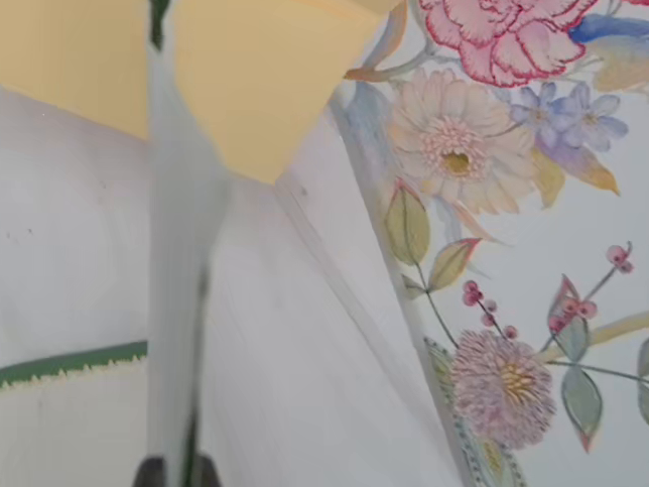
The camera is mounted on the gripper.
For point (62, 317) versus point (276, 346), the deeper object is point (276, 346).
In camera coordinates, point (552, 485) has a depth of 25.3 in.
The camera sees point (327, 64) at a depth of 11.7 in.
Seen from the camera, point (638, 190) lies at a depth of 22.2 in.
Point (87, 343) lies at roughly 15.1 in from the camera.
